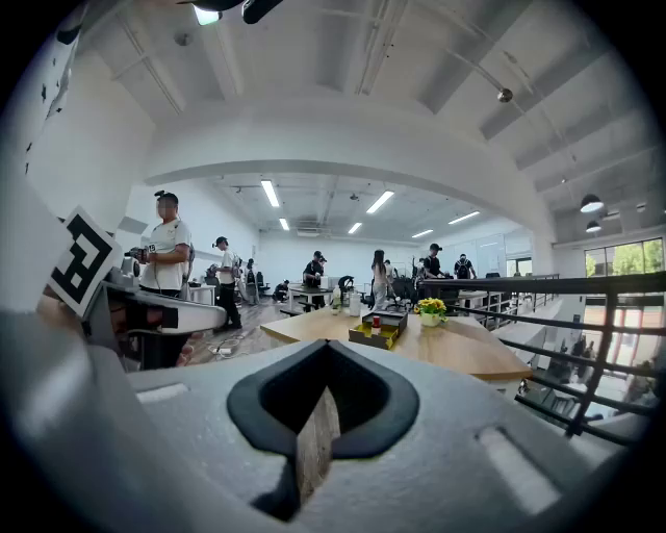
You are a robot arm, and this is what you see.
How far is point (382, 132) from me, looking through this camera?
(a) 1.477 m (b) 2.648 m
(a)
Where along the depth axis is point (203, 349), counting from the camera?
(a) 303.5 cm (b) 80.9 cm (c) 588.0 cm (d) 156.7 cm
(d)
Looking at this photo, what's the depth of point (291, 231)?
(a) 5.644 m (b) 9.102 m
(a)
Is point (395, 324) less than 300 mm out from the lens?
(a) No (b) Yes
(a)
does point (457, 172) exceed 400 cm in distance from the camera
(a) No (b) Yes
(a)
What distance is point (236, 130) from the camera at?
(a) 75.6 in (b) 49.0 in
(b)
